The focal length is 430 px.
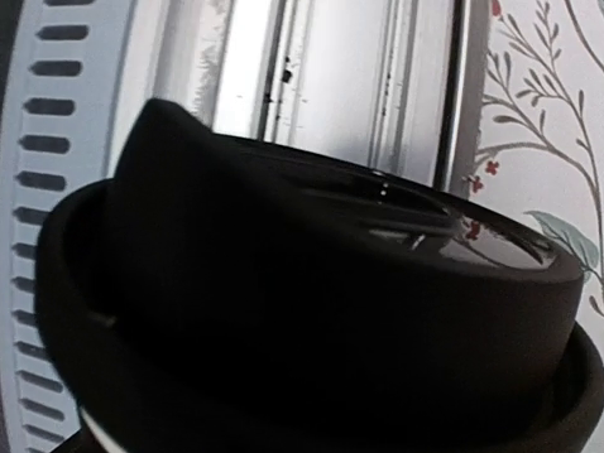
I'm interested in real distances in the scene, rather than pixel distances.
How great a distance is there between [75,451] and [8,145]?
89mm

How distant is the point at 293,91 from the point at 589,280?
0.109m

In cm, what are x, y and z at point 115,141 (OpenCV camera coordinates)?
(-5.1, -2.3, 10.8)

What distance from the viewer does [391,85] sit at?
10.9cm

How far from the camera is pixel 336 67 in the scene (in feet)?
0.354

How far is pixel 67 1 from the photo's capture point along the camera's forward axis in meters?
0.102

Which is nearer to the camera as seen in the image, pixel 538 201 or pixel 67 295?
pixel 67 295

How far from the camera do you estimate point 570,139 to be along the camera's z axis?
0.111 meters

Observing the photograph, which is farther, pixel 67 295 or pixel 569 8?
pixel 569 8

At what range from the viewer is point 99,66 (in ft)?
0.346

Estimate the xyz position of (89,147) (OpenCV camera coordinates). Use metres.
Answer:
(-0.059, -0.022, 0.108)

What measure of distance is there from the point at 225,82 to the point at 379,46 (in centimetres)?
4.2

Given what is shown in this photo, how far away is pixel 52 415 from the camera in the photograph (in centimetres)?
12.0

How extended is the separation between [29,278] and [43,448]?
2.59 inches

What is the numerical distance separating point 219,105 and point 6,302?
0.302 feet

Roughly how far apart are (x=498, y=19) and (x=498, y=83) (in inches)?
0.78

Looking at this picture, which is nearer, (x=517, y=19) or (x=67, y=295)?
(x=67, y=295)

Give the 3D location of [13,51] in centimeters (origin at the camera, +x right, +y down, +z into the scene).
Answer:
(-8.8, -5.4, 10.4)

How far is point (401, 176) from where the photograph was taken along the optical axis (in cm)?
11.2

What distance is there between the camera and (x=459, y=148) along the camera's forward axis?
0.111 meters

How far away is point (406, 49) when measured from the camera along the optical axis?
0.353 ft
